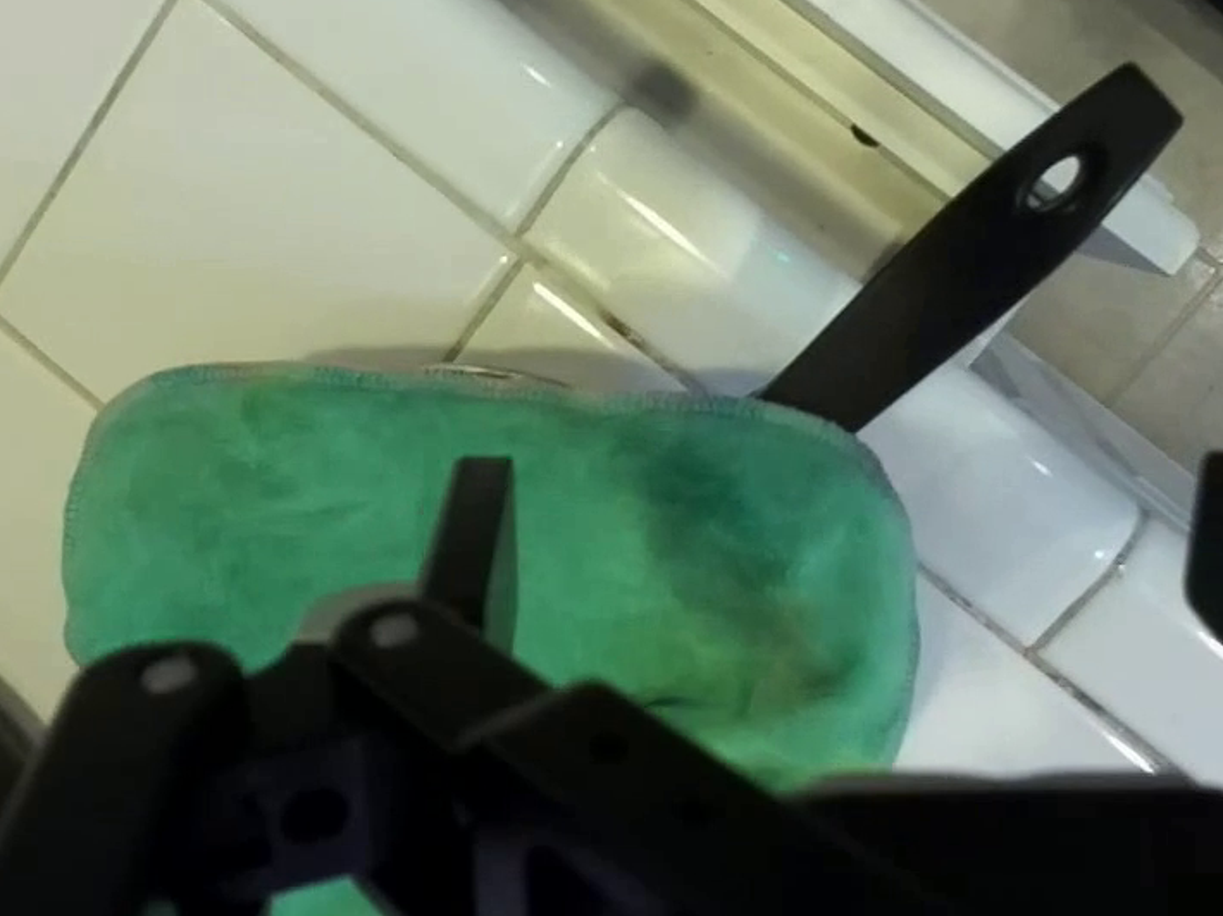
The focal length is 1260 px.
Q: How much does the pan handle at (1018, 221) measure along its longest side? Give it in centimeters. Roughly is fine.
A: 9 centimeters.
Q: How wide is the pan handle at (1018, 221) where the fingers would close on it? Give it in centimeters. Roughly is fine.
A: 2 centimeters.
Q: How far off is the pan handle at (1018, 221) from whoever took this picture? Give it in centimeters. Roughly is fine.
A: 24 centimeters.
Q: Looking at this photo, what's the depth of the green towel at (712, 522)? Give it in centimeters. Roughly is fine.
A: 25 centimeters.
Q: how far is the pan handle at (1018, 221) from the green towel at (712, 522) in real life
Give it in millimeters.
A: 82 millimeters.
